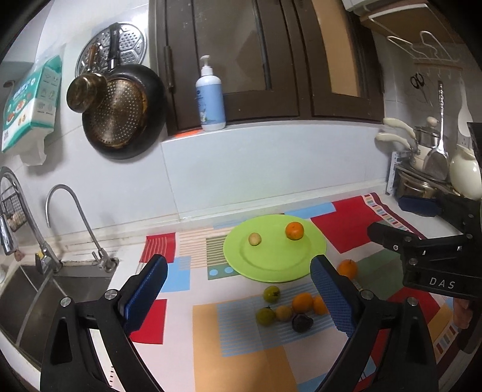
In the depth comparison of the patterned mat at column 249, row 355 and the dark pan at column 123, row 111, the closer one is the patterned mat.
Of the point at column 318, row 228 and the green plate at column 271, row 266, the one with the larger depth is the point at column 318, row 228.
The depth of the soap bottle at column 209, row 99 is 0.360 meters.
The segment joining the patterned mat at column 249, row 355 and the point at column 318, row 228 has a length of 0.335 meters.
